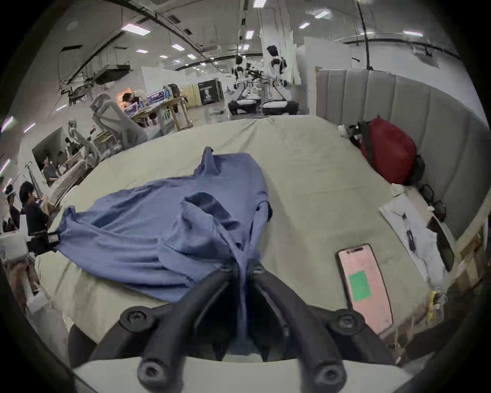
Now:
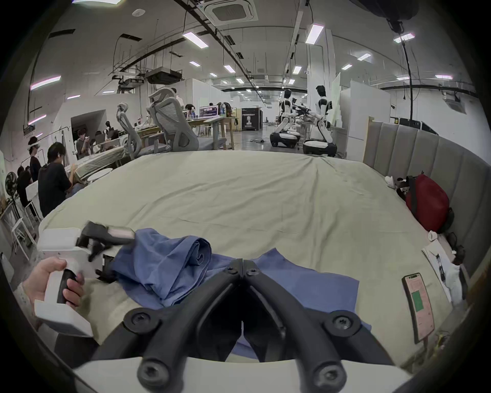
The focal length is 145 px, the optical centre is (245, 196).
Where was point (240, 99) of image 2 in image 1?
[197, 74]
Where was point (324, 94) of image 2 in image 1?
[276, 54]
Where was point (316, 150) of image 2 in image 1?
[276, 111]
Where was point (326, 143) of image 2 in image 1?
[285, 101]
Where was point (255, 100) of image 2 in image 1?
[212, 72]
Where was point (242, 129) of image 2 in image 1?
[202, 104]
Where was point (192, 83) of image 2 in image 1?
[142, 71]
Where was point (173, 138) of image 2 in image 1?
[122, 137]
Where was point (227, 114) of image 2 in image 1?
[174, 95]
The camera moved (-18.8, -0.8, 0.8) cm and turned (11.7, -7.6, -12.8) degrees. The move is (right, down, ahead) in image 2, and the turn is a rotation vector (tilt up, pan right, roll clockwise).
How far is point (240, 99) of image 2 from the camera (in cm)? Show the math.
In image 1: (197, 74)
Lens distortion: too large to triangulate
Depth by eye ≈ 655.8 cm
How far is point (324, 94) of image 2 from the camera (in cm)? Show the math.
In image 1: (276, 54)
Lens distortion: too large to triangulate
Depth by eye ≈ 216.0 cm
